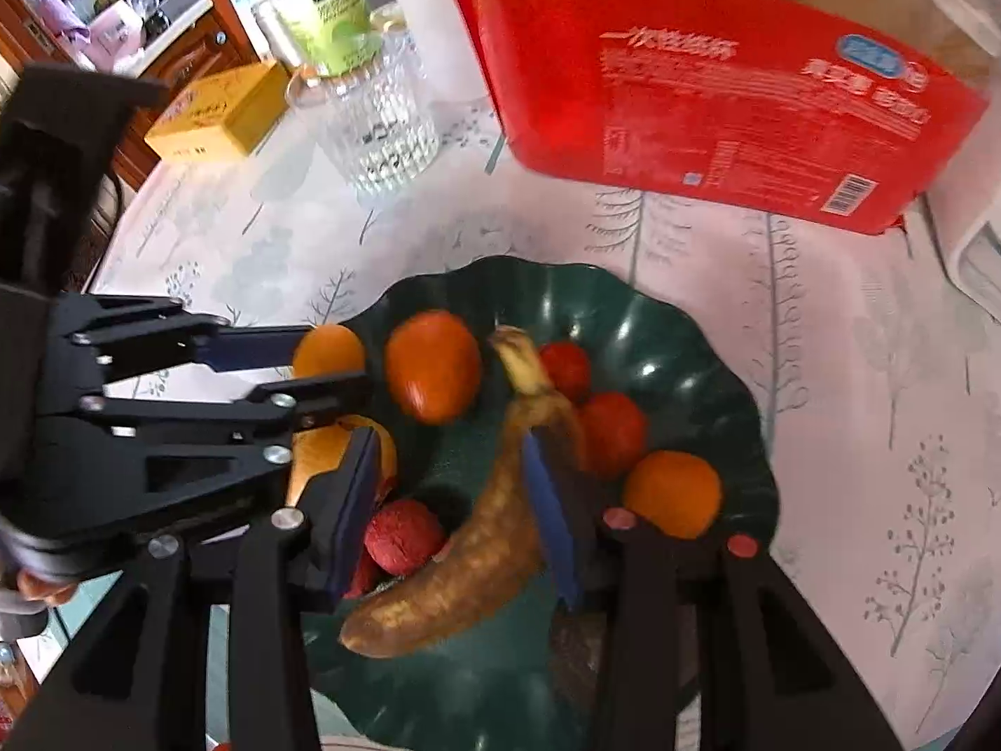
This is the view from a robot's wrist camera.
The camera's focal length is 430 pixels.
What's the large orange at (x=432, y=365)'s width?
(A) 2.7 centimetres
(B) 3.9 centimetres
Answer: B
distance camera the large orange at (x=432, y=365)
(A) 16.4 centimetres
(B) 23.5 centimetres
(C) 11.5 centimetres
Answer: A
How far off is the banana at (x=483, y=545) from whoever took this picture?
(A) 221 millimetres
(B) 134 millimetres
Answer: B
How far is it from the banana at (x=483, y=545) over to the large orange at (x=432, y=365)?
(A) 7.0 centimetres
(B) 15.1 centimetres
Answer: A
